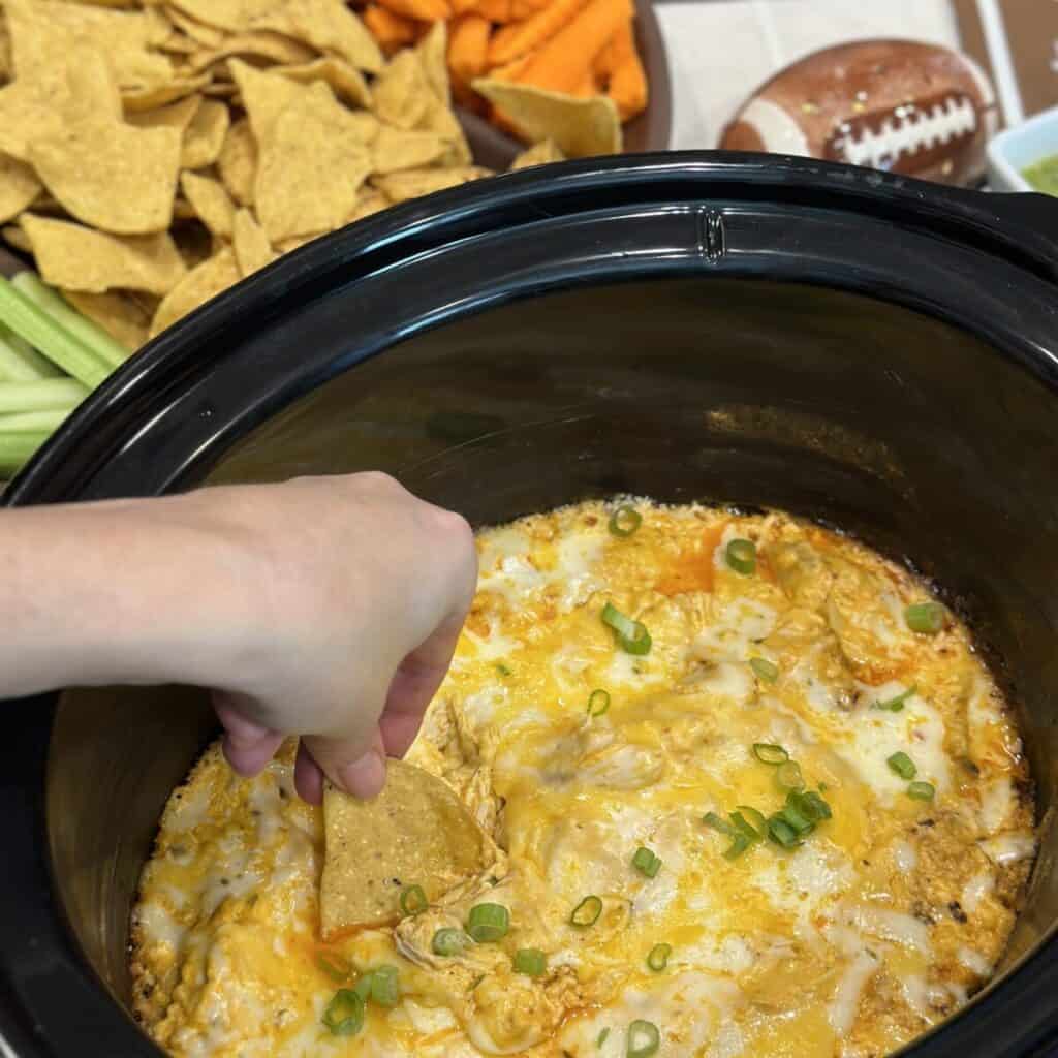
How far off is the celery stick located at (71, 318) from whoever took this picture in centimetres? Leave out the unit.
76.9
Farther one, pixel (82, 564) or the tortilla chip held in hand located at (396, 849)?
tortilla chip held in hand located at (396, 849)
Of pixel (932, 862) and pixel (423, 95), which lies nearer to the camera?
pixel (932, 862)
